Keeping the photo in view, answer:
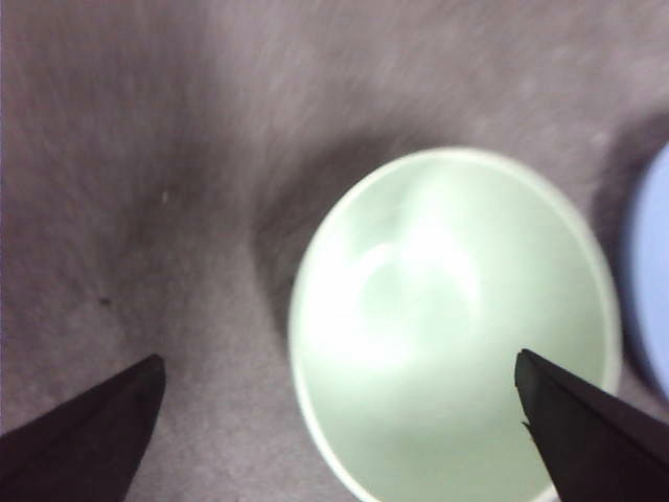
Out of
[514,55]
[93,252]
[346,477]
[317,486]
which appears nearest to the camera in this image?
[346,477]

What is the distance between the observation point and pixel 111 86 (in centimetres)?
19.4

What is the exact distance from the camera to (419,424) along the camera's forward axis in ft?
0.685

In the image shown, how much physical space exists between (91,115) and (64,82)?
0.016m

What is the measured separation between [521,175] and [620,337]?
13.5 cm

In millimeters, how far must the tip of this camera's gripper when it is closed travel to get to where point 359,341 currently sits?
92

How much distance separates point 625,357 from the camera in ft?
0.878

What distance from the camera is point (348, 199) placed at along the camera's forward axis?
16.2 cm

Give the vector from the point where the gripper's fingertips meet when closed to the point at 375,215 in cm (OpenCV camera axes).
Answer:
(1.3, -4.4, 7.3)

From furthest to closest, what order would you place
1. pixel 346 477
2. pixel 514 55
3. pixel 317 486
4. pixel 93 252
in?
pixel 514 55, pixel 317 486, pixel 93 252, pixel 346 477

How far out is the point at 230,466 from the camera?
7.59 inches

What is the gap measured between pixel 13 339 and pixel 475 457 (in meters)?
0.184

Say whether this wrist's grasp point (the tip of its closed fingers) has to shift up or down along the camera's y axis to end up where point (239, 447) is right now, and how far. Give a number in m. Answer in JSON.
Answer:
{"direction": "down", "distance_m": 0.050}

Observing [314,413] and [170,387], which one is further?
[170,387]

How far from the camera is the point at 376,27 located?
0.783 ft

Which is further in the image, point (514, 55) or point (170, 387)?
point (514, 55)

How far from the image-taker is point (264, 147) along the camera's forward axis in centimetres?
21.2

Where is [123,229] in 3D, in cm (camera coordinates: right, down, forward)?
(-8.7, -0.9, 18.9)

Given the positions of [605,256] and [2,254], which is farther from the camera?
[605,256]

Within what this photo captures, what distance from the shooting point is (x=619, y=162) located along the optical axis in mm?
282

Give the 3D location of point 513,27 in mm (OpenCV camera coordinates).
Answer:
(96, -126, 268)

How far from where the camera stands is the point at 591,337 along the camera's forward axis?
0.675 feet

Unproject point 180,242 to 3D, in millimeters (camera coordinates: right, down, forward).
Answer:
(-67, -4, 195)

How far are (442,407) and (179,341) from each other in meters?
0.118

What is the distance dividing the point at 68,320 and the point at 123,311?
0.062ft

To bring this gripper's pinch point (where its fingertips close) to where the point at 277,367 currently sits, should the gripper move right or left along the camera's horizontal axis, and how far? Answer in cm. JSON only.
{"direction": "left", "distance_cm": 2.9}

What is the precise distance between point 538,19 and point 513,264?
0.153 meters
